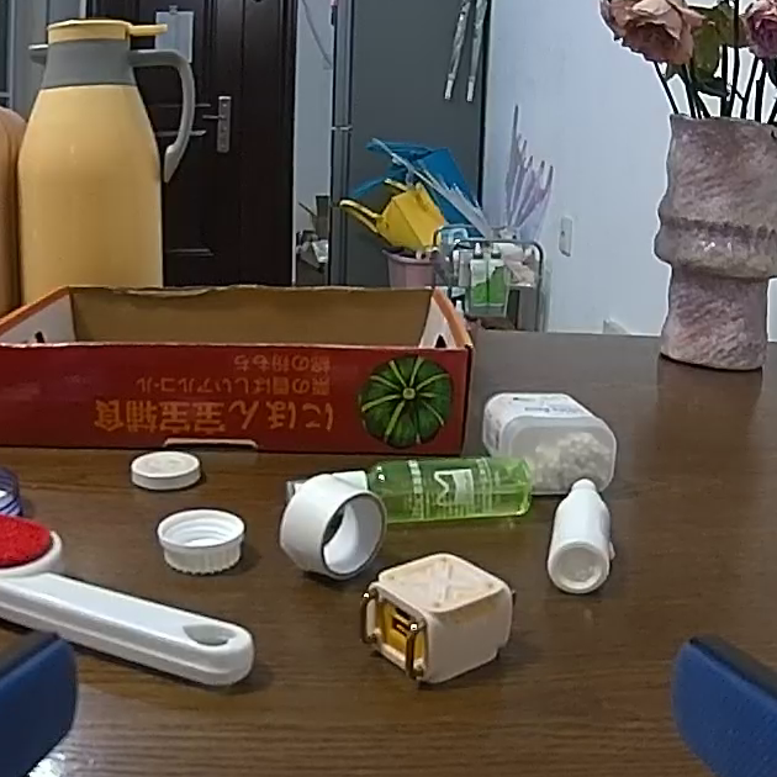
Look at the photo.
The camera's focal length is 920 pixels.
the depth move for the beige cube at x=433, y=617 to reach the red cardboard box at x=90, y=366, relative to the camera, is farther
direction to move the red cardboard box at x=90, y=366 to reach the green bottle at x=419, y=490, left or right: right
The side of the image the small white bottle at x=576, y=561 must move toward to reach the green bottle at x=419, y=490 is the left.
